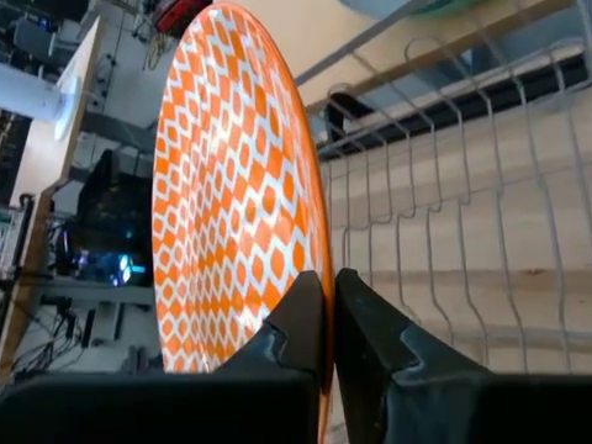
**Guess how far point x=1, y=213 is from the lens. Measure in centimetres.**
220.6 cm

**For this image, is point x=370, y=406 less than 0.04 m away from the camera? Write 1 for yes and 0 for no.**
0

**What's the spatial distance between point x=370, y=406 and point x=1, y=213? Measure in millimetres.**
2713 mm

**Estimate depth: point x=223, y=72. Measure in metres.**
0.170 m

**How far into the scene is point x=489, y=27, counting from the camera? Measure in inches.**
14.7 in

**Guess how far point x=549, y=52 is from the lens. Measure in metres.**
0.327 m

